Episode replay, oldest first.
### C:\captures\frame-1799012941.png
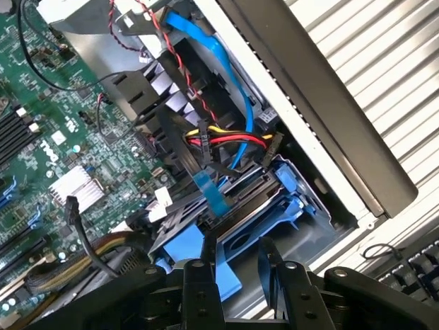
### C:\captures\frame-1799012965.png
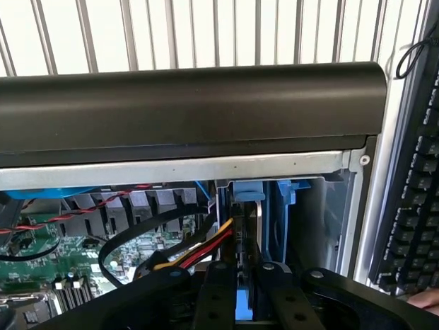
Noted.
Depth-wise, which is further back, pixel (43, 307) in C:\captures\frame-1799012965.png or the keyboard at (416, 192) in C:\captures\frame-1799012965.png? Pixel (43, 307) in C:\captures\frame-1799012965.png.
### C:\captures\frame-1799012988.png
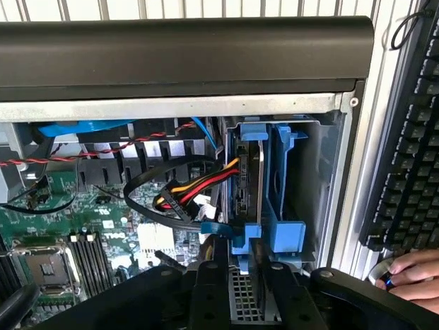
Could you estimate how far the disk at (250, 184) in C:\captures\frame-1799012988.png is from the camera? About 19.5 cm.
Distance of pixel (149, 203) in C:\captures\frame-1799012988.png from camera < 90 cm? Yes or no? Yes.
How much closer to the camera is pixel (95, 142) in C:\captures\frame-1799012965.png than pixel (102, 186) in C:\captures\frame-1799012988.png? 21.4 cm.
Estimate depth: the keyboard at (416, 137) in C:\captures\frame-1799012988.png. About 31.1 cm.
